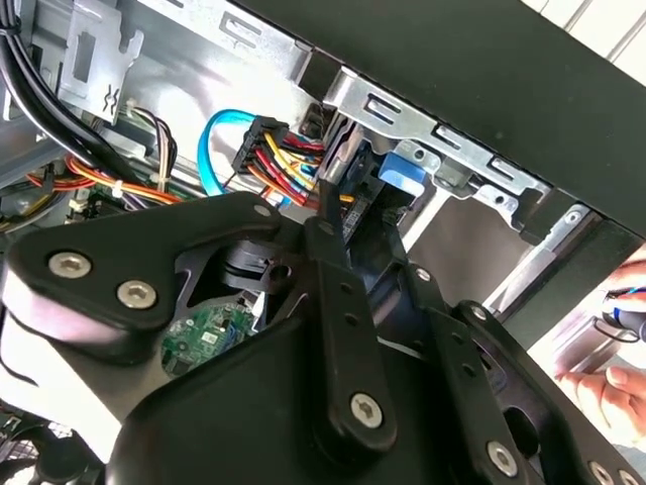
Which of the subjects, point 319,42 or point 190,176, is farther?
point 190,176

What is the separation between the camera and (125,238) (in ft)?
0.25

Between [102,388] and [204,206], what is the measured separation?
48mm

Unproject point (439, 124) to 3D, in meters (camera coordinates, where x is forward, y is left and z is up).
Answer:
(0.124, -0.037, 0.036)

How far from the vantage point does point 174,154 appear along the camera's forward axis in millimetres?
249

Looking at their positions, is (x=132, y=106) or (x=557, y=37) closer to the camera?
(x=557, y=37)

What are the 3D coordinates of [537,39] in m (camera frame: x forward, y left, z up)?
(0.108, -0.059, 0.055)

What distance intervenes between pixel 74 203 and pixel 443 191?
0.27 meters

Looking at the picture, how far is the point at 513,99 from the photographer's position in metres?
0.12

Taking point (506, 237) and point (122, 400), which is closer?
point (122, 400)

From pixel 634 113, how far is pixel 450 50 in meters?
0.06

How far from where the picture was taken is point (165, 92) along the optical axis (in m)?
0.28

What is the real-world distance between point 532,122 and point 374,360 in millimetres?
90

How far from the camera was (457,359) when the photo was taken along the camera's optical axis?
0.09 m

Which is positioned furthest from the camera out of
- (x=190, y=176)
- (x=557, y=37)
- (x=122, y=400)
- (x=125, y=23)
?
(x=190, y=176)

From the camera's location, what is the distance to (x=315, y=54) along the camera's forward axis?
4.53 inches

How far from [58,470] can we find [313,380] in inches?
13.94

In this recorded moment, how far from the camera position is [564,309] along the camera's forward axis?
0.500ft

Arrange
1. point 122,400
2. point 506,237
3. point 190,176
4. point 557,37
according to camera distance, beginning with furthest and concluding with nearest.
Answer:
point 190,176, point 506,237, point 557,37, point 122,400

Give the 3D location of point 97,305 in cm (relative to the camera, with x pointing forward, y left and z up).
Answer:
(6.2, 3.5, -1.0)

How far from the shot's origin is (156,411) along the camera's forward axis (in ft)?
0.18

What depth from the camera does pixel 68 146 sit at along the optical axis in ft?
0.64
